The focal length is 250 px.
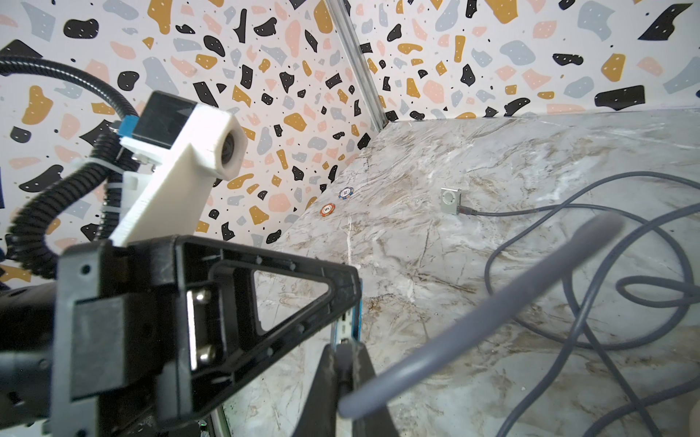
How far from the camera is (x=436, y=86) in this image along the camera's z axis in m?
0.608

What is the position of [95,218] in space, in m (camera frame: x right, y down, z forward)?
(-0.469, 0.002, 0.461)

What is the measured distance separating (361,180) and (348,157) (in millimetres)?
192

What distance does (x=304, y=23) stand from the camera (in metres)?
0.609

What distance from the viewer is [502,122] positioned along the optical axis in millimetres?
506

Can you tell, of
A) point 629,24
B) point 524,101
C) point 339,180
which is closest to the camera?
point 629,24

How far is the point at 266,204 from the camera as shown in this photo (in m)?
0.652

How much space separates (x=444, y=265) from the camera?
0.351 meters

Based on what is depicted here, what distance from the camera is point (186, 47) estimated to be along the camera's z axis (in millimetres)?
490

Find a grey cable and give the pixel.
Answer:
[473, 310]

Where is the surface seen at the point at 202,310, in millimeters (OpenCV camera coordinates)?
(-55, 34, 95)

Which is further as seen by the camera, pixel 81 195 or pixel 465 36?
pixel 465 36

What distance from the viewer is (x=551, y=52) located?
42.7 cm

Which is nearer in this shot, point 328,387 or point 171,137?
point 328,387

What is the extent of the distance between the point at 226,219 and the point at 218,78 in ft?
0.967

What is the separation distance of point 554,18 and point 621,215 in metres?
0.319

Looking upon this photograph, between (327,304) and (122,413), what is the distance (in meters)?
0.074

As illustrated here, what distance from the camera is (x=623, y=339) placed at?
221 millimetres
